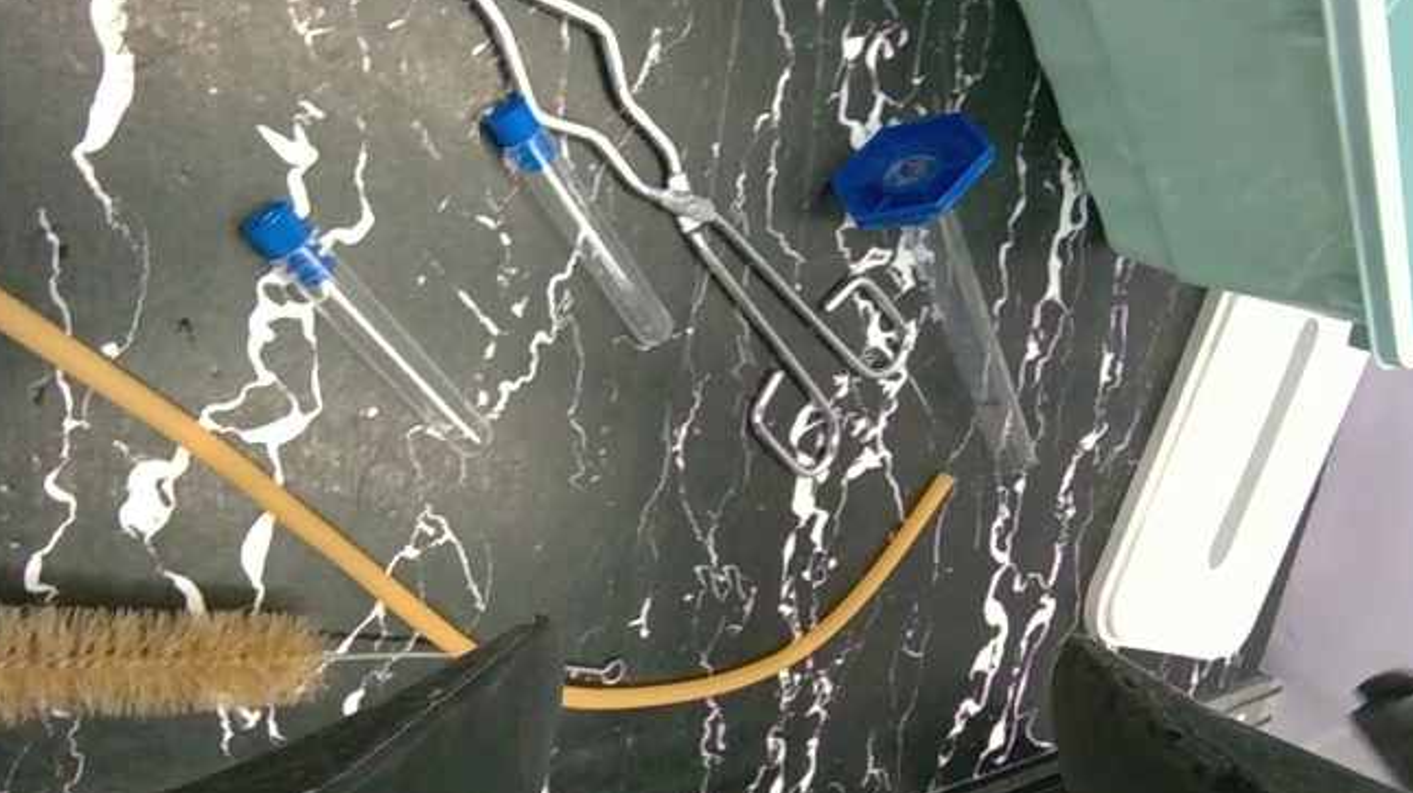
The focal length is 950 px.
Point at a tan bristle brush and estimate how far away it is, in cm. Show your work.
Position in the image: (7, 664)
Edge pixels: (113, 610), (113, 715)
Apparent size = 715 - 610 = 105 px
Real size ≈ 2.5 cm
Depth = focal length · real size / apparent size = 950 · 2.5 / 105 = 22.6 cm
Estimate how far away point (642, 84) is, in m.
0.28
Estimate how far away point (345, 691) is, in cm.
28.7
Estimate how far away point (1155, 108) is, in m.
0.35
